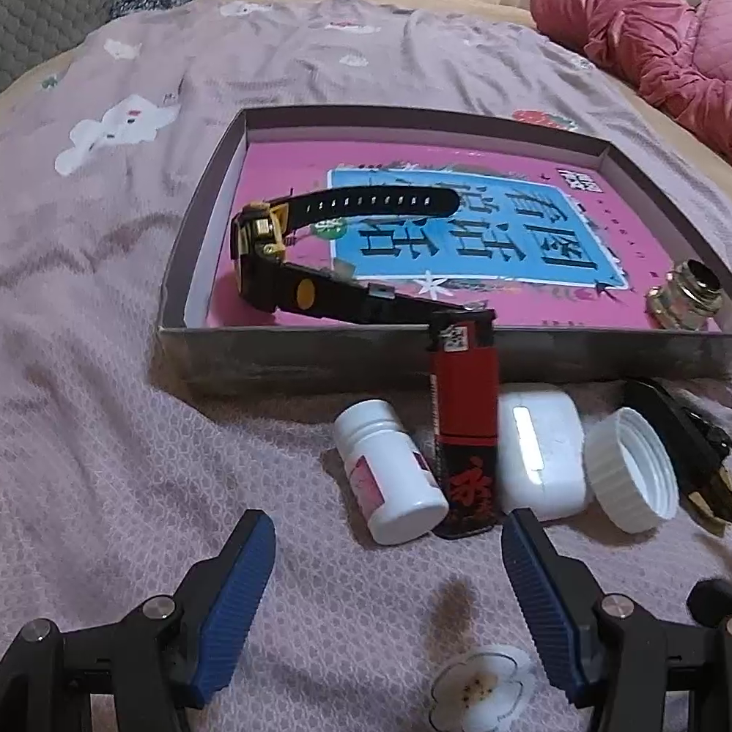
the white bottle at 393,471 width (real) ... 1.0 in.
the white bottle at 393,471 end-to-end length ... 2.0 in.
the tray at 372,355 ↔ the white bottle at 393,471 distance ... 1.7 in.
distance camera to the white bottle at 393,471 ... 5.7 in.
